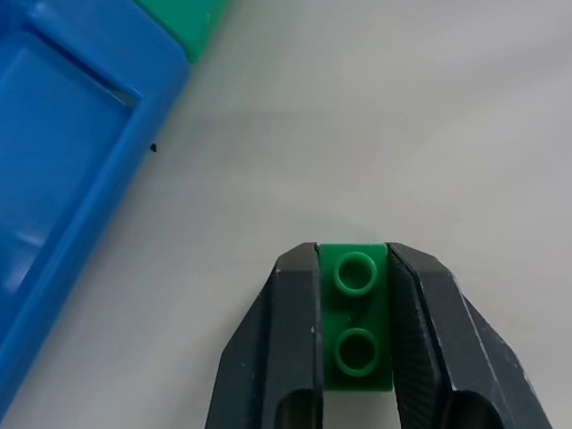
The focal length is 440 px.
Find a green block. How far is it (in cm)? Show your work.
Location: (354, 269)
Edges: (352, 244), (357, 389)
Apparent size = √((357 - 352)² + (389 - 244)²) = 145 px
Physical size ≈ 2.9 cm
Distance = focal length · physical size / apparent size = 440 · 2.9 / 145 = 8.8 cm
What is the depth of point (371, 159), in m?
0.12
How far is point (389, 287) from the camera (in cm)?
9.1
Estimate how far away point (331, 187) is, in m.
0.12
